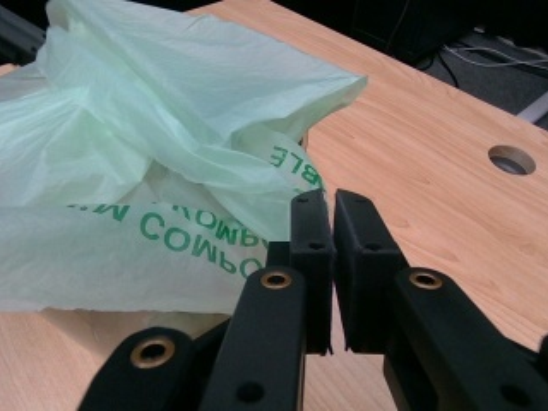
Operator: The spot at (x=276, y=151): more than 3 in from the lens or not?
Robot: Yep
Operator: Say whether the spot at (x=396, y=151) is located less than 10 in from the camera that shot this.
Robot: Nope
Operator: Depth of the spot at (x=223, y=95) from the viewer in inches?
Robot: 5.5
